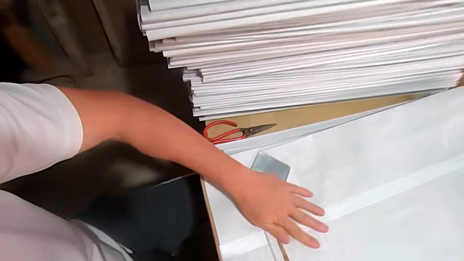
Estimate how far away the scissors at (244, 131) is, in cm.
51.9
